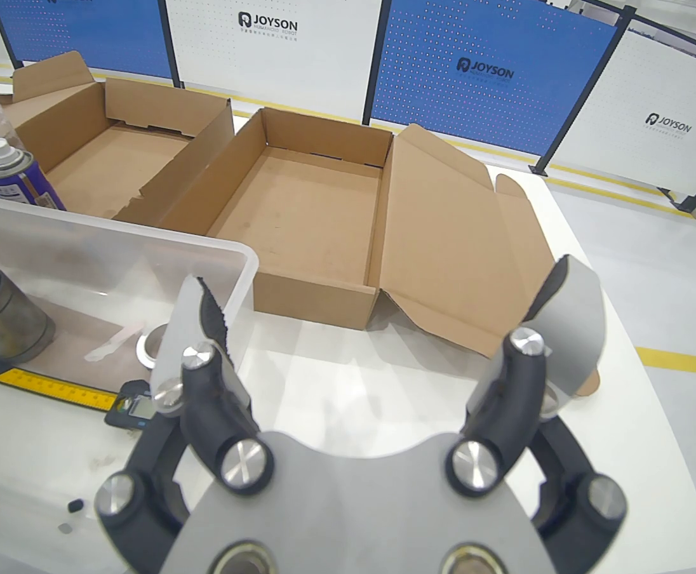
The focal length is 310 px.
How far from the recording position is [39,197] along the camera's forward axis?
0.954 feet

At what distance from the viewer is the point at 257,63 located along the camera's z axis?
2.051 metres

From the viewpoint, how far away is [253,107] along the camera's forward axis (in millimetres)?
2231

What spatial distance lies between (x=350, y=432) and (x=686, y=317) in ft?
6.948

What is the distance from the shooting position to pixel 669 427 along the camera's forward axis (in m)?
0.283

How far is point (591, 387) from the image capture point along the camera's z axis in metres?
0.288

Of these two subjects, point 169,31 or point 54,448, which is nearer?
point 54,448

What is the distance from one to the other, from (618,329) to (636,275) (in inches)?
70.45

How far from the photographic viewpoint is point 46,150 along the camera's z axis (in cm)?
39.1

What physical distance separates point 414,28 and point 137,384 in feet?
7.720

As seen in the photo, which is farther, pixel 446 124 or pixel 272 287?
pixel 446 124

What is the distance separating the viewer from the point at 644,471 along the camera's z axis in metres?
0.257

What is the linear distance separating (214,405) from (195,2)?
108.55 inches

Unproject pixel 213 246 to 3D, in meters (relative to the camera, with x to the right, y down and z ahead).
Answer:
(-0.103, -0.031, 0.235)

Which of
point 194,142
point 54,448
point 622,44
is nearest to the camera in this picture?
point 54,448

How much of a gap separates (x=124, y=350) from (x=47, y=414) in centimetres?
6.9

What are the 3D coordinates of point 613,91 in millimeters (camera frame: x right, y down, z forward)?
(1801, -1317, 1749)

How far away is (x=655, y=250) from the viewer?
69.08 inches

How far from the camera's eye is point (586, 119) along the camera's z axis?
75.92 inches

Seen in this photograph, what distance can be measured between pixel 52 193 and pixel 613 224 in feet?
8.732

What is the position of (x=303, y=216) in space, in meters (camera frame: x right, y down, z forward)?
(-0.058, -0.095, 0.406)

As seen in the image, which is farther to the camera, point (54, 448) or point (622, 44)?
point (622, 44)

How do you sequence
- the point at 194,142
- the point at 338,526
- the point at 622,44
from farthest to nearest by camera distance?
the point at 622,44 → the point at 194,142 → the point at 338,526
